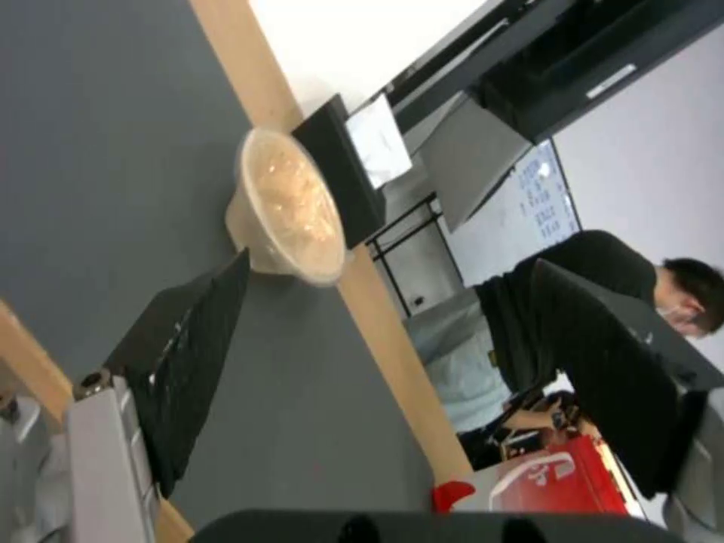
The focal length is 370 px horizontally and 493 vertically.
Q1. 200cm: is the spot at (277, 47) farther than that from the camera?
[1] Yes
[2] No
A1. 2

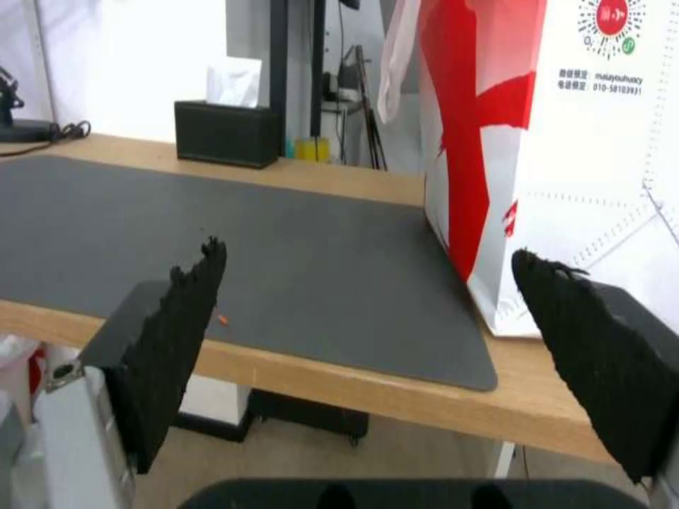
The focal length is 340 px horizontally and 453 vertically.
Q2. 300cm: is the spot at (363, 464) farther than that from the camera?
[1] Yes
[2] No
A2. 2

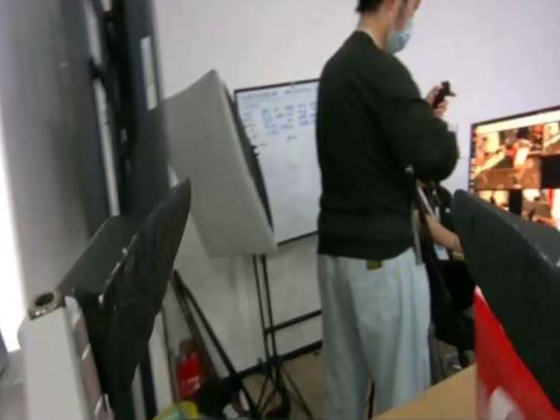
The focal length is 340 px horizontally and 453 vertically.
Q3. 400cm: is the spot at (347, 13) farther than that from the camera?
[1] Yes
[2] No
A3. 2

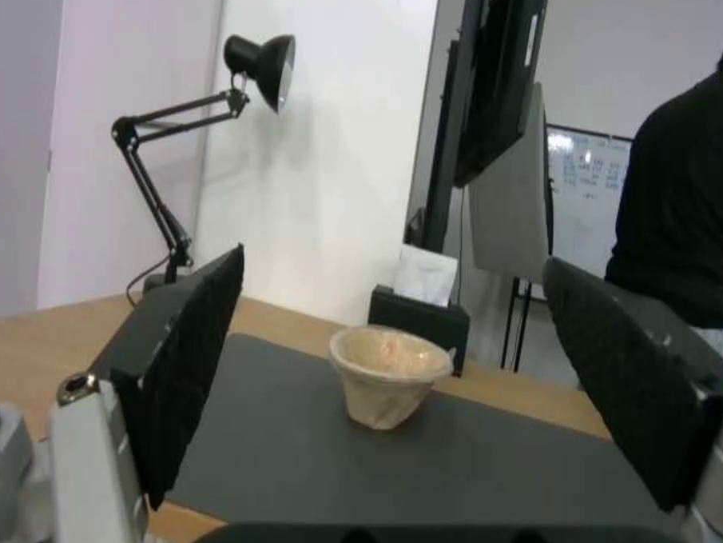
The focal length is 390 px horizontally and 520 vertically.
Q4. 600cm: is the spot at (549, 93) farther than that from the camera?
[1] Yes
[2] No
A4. 2

